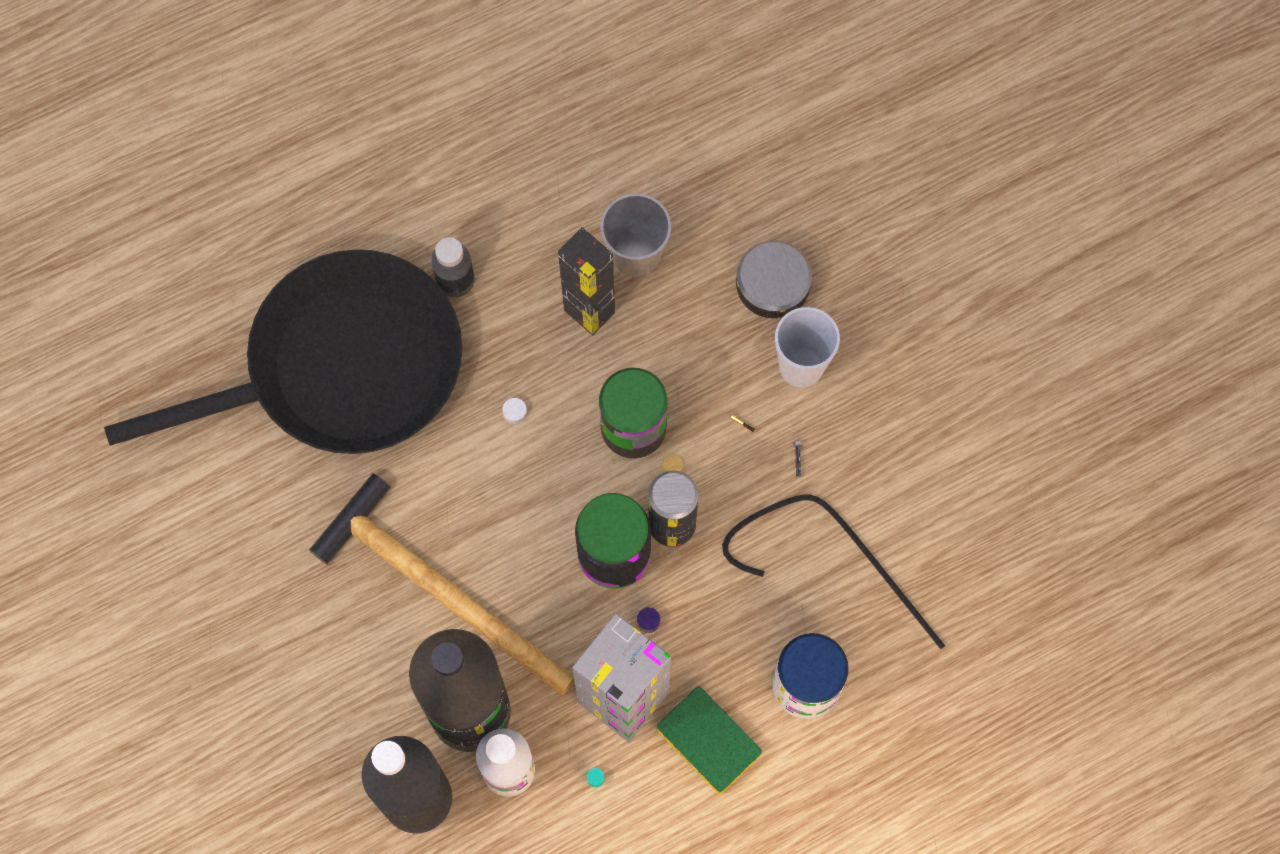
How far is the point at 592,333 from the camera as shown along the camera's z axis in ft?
8.727

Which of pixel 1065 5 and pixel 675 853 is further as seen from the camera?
pixel 1065 5

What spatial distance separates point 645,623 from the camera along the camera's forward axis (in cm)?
255.7

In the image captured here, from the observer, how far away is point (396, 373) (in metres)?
2.652

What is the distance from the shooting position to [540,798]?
8.272 ft

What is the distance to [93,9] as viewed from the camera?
2785mm

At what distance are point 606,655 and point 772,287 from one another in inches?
20.54

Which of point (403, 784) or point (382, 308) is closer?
point (403, 784)

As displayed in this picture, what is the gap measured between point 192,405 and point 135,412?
0.095 metres

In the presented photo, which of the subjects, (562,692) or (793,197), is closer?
(562,692)

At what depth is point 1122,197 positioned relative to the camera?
2.714 metres

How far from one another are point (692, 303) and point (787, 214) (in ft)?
0.508

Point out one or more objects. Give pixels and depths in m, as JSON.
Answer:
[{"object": "bottle", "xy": [407, 784], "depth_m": 2.300}]

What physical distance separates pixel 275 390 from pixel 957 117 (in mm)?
850

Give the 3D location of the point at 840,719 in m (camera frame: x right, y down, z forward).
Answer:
(0.217, 0.317, 2.545)

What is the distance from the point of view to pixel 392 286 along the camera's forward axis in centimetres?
267.7

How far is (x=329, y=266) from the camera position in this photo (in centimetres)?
265.8

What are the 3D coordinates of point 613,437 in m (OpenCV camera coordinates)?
(-0.029, 0.011, 2.567)
